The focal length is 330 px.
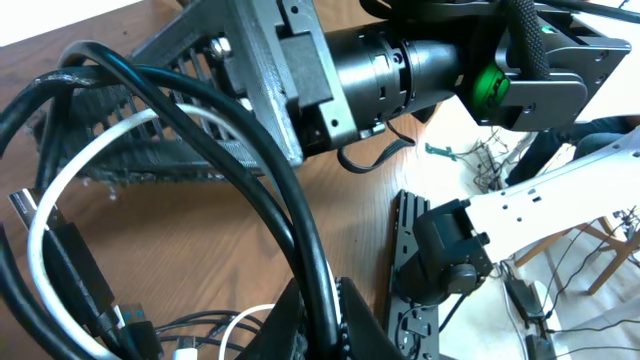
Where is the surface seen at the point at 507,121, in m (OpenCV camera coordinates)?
(0.104, -0.033, 0.181)

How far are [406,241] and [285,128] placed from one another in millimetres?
447

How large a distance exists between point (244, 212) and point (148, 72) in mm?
396

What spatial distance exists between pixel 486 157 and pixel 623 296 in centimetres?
114.4

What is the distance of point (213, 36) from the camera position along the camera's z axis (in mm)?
106

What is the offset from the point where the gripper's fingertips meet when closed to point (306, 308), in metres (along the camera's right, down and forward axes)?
(-0.003, -0.002, -0.014)

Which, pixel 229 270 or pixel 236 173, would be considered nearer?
pixel 236 173

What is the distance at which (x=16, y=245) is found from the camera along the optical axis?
350 mm

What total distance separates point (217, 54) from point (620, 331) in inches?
91.32

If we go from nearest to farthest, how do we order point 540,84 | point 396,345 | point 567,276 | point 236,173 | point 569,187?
point 236,173 < point 540,84 < point 569,187 < point 396,345 < point 567,276

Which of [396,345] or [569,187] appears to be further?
[396,345]

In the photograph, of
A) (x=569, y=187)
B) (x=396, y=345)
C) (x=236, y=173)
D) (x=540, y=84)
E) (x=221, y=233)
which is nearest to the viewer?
(x=236, y=173)

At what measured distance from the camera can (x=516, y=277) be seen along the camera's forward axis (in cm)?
179.0

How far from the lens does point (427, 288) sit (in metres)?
0.397

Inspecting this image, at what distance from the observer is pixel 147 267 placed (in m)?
0.380

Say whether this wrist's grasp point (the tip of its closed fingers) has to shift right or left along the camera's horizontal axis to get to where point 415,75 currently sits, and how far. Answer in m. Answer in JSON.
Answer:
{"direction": "right", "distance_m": 0.049}

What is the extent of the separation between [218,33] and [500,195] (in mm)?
340

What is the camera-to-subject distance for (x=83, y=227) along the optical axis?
0.387m

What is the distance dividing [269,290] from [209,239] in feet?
0.344

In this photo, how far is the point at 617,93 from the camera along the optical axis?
199 millimetres

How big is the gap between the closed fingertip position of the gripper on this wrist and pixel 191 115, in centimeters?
7.1

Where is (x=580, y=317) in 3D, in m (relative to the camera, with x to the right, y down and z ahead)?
(1.382, 0.734, 1.719)

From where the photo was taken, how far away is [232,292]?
39.2cm

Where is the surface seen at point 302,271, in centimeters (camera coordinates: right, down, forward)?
(-0.5, 2.3, 8.3)

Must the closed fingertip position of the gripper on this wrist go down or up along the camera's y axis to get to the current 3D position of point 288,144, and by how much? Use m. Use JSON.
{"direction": "up", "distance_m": 0.046}

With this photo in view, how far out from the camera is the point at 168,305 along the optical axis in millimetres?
360
